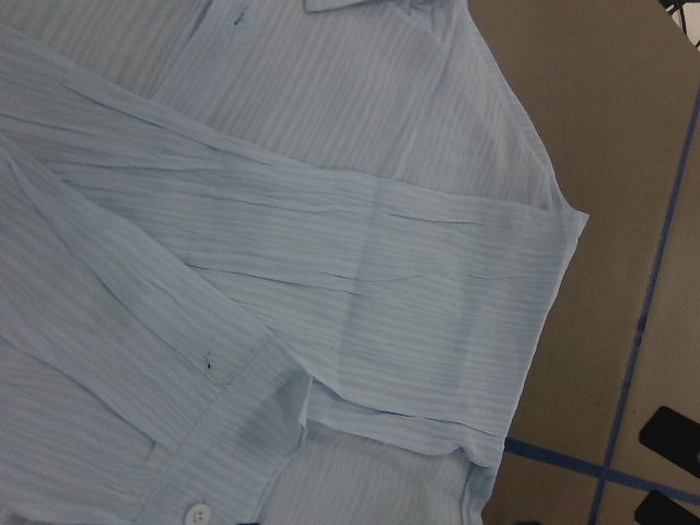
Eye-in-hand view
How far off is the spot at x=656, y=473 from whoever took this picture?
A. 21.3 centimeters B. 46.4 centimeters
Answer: B.
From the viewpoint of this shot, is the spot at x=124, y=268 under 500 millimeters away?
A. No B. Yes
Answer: B.
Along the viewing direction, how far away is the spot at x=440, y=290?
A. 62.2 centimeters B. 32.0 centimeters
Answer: B.
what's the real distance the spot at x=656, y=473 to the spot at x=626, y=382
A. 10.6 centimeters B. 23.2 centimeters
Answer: A.
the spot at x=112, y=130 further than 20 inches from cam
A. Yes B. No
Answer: B.
